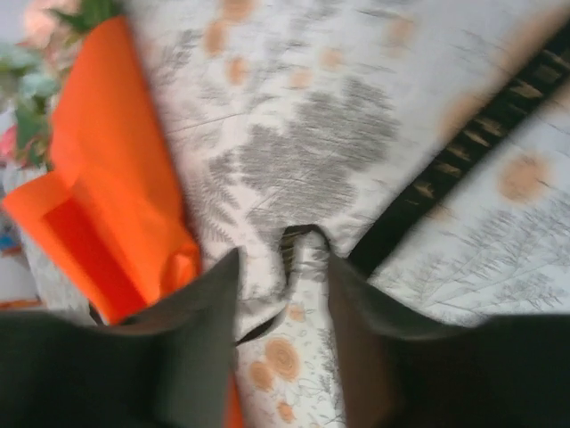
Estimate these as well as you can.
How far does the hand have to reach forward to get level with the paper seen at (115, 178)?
16.0cm.
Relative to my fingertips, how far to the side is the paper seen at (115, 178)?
Left: 16.5cm.
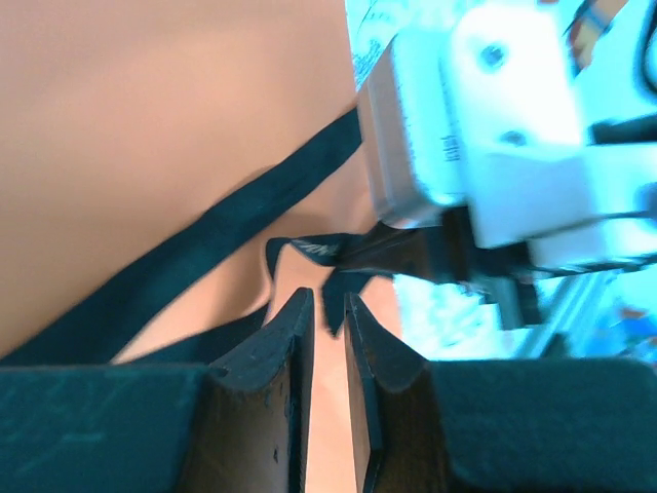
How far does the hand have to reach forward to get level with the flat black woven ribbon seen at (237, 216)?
6.5cm.
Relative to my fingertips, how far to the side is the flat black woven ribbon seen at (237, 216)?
Left: 4.7cm.
